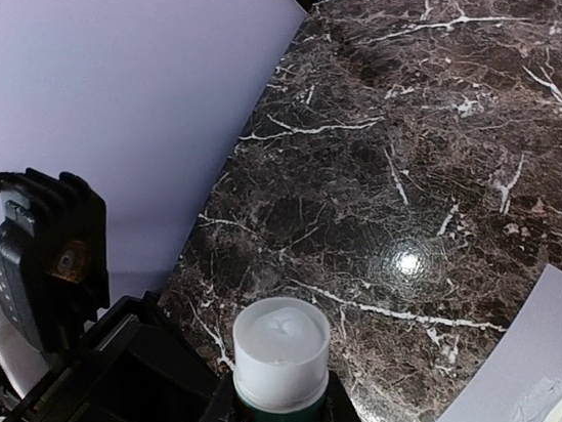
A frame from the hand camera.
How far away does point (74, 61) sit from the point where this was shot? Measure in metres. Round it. Roughly 0.45 m
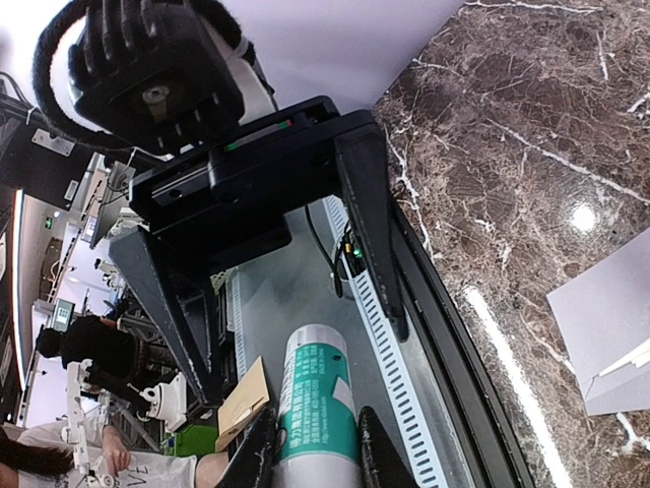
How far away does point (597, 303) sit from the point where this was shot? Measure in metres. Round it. Roughly 0.24 m
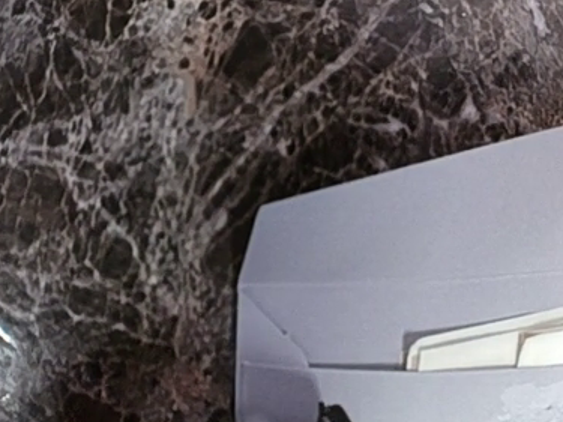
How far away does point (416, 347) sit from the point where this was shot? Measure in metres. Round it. Roughly 0.11 m
